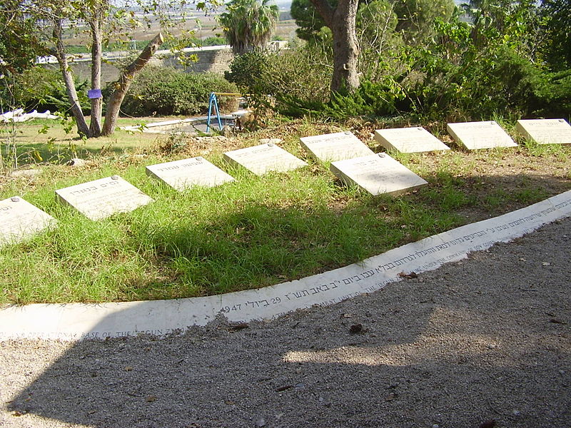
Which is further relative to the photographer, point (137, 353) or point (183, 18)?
point (183, 18)

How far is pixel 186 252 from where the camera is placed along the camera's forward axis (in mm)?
3801

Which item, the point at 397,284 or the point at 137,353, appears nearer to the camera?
the point at 137,353

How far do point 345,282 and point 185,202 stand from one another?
5.64ft

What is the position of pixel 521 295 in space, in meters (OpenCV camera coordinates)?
(1.43, 0.49, 3.30)

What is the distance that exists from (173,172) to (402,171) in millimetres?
2249

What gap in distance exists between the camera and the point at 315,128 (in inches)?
294

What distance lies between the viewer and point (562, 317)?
300 cm

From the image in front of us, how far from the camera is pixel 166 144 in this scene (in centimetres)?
679

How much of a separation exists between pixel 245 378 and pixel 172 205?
7.38ft

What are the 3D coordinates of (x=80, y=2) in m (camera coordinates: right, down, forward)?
(-2.48, -2.56, 6.60)

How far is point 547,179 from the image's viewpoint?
18.3 feet

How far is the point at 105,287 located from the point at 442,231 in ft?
8.45

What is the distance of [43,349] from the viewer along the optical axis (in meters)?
2.86

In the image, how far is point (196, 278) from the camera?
3.48 meters

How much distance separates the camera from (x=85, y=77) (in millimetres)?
32969

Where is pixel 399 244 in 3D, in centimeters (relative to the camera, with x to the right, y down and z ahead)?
(85, 23, 407)

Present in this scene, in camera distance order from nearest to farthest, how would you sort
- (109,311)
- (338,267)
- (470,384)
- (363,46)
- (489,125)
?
(470,384) < (109,311) < (338,267) < (489,125) < (363,46)

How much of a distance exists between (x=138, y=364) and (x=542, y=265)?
272 cm

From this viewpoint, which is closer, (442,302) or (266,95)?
(442,302)

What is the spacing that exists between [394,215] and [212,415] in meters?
2.75

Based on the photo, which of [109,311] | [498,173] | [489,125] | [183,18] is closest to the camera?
[109,311]

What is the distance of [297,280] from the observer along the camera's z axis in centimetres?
352
